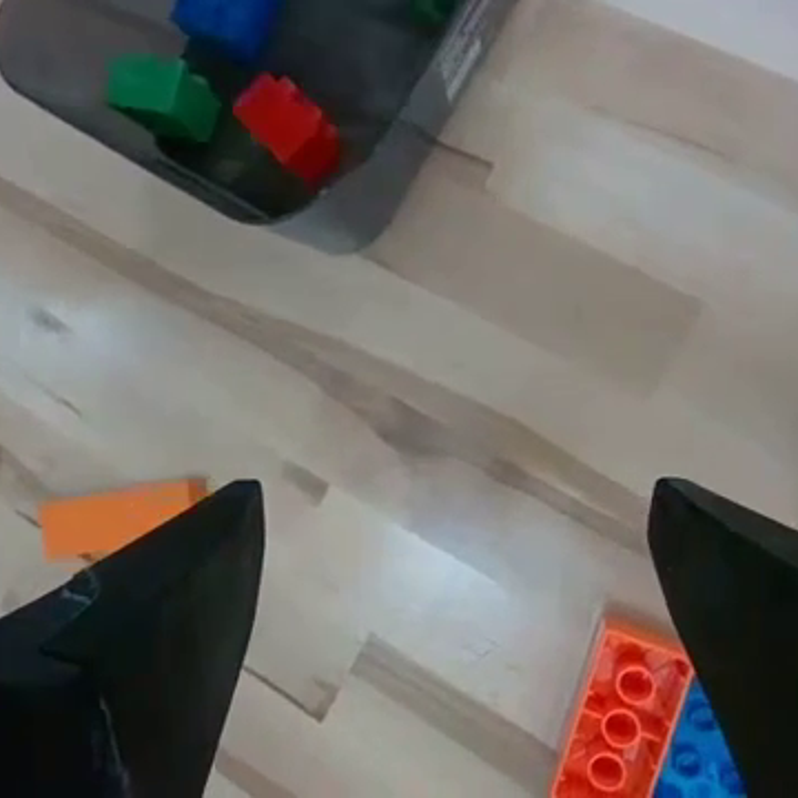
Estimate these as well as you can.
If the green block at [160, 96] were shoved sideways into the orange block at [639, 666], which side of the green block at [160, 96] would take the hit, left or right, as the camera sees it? right
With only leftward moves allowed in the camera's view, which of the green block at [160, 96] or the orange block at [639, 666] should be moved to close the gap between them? the orange block
